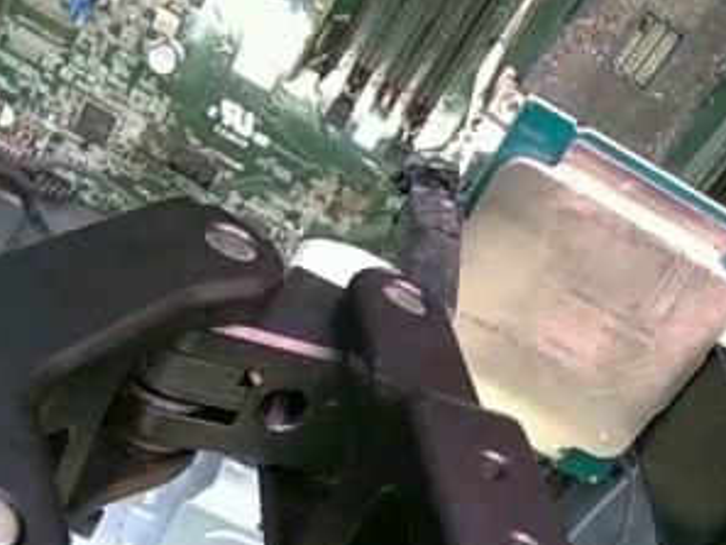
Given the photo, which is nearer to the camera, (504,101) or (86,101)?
(504,101)

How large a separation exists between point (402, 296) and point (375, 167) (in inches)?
8.30

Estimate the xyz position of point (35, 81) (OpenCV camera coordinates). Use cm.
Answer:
(-10.0, -5.8, 32.3)

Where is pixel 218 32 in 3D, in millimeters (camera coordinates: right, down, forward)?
(-42, -70, 306)

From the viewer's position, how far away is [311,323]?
109 millimetres

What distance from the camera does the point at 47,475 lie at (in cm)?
7.0

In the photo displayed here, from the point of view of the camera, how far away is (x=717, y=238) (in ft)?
0.455

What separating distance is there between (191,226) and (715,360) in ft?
0.266

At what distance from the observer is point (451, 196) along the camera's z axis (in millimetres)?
142

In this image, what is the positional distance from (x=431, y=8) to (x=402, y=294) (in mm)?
194

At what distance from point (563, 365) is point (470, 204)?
2.9 cm

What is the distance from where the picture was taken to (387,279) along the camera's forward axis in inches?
4.49

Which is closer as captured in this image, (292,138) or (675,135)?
(675,135)

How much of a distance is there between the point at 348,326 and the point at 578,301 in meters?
0.047

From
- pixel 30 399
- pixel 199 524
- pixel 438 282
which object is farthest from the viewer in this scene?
pixel 199 524

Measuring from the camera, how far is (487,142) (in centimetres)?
30.4

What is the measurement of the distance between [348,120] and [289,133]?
2.4cm

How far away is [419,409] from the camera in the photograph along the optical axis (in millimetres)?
88

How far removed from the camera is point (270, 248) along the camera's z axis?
10.9 cm

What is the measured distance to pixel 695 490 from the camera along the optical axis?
132 millimetres

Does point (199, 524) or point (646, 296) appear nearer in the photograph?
point (646, 296)

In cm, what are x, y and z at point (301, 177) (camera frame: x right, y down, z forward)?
(-1.9, -3.0, 32.5)

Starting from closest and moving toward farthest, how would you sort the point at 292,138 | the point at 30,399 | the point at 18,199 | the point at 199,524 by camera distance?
1. the point at 30,399
2. the point at 199,524
3. the point at 292,138
4. the point at 18,199
